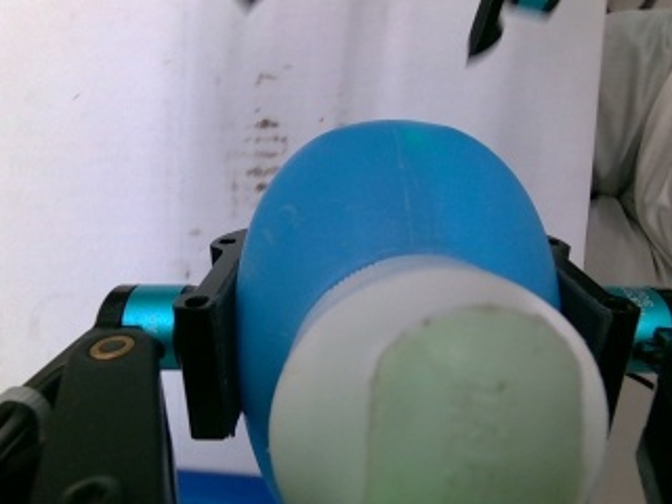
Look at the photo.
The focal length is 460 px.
Question: I want to know how far the bottle near (393, 221) is from the spot at (38, 70). Answer in cm.
Answer: roughly 36.3 centimetres

Question: Say the depth of the bottle near (393, 221). Answer in cm.
Answer: roughly 8.1 centimetres

Question: How much distance separates the camera from the spot at (633, 135), in cm?
Answer: roughly 44.1 centimetres

Question: Compared with the spot at (116, 309), is the spot at (38, 70) farther from the camera? Return a boolean.
Answer: true

Question: distance camera the spot at (139, 267)
Answer in cm.
Answer: roughly 34.3 centimetres

Question: Can you tell how far the spot at (59, 179) is from the camera, in cm?
Answer: roughly 34.0 centimetres

